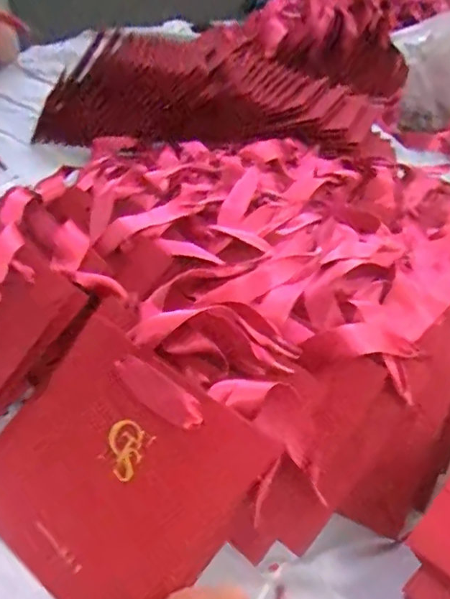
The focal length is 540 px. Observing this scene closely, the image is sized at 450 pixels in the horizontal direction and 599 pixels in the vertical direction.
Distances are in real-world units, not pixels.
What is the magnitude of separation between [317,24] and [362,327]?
73.0cm

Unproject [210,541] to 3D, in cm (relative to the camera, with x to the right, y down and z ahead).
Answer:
(-0.8, 14.0, 30.2)

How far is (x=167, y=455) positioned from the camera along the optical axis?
295 mm

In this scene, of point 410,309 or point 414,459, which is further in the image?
point 410,309

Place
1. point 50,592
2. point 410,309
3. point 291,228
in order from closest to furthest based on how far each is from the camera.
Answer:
point 50,592 → point 410,309 → point 291,228

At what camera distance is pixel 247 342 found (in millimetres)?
324

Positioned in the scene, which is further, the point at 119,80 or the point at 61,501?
the point at 119,80

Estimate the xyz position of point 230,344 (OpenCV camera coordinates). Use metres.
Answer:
(0.003, 0.027, 0.323)

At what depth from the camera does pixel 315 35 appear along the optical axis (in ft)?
2.939

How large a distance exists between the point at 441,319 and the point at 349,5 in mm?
703

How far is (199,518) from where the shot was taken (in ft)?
0.988

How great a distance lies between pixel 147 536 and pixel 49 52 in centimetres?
122.1

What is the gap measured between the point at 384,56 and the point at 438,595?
883 mm

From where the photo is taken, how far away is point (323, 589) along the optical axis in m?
0.293

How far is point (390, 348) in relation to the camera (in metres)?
0.330

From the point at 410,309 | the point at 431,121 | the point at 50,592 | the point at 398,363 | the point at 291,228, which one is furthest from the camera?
the point at 431,121

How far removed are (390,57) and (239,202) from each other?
620 millimetres

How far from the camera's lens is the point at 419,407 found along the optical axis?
327 mm

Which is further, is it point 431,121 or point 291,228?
point 431,121

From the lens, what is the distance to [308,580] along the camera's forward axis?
0.970ft

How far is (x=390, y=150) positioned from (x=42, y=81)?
0.669 metres

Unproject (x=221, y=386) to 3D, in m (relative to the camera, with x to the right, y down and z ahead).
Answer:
(-0.002, 0.050, 0.305)

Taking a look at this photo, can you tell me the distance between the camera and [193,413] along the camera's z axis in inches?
10.90
